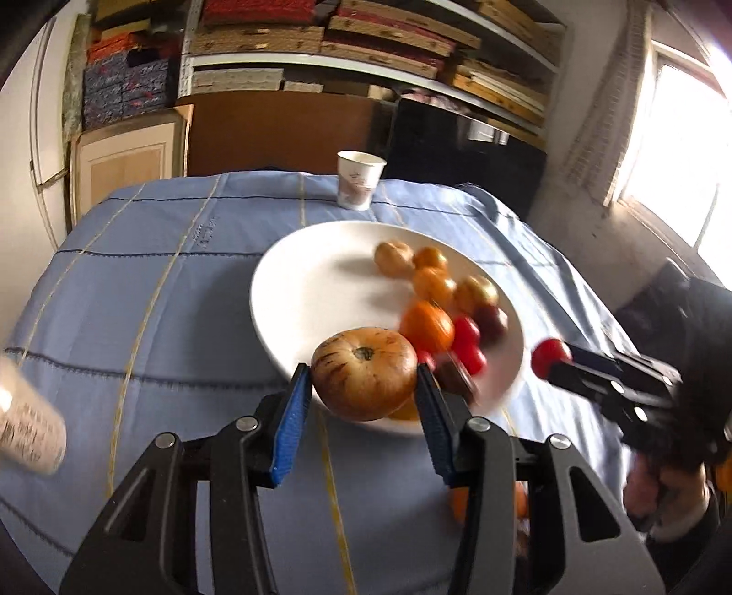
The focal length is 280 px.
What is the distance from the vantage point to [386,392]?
10.7 centimetres

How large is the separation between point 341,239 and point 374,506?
269 millimetres

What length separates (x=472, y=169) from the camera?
3.972 ft

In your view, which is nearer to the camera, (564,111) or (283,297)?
(283,297)

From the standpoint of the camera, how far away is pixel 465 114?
1.187 metres

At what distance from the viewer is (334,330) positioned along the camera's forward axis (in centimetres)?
24.3

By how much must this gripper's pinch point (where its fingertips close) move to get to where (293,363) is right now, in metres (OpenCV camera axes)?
(-0.047, 0.007, 0.054)

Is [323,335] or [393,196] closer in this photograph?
[323,335]

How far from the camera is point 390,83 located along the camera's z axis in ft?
3.420

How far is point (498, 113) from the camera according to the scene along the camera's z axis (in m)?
1.131

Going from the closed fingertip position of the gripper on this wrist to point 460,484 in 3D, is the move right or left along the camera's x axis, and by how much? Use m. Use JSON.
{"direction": "right", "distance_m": 0.028}

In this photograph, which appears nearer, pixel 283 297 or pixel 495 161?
pixel 283 297

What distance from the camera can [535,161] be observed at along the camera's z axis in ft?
4.030

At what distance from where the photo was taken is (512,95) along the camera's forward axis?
40.25 inches

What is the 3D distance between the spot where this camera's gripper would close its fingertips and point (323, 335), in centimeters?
11.0

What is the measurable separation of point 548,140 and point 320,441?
1886 millimetres

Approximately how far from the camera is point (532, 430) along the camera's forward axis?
0.664ft

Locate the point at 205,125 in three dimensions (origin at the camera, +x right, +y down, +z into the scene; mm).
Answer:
(-647, -729, 862)

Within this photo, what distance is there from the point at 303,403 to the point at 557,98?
6.571 ft

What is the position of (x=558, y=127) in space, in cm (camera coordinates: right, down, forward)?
(116.6, -103.1, 111.9)

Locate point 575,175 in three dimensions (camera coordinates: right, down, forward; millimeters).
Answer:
(1176, -697, 1103)

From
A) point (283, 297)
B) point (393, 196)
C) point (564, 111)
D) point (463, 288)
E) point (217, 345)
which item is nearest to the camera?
point (217, 345)

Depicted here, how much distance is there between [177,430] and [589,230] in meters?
1.744

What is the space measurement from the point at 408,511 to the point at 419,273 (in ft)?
0.681

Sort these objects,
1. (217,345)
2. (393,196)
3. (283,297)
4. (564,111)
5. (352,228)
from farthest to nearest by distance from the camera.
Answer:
(564,111)
(393,196)
(352,228)
(283,297)
(217,345)

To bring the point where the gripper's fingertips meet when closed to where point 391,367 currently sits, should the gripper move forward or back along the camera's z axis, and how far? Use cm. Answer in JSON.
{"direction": "back", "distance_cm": 1.9}

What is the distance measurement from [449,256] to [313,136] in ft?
3.312
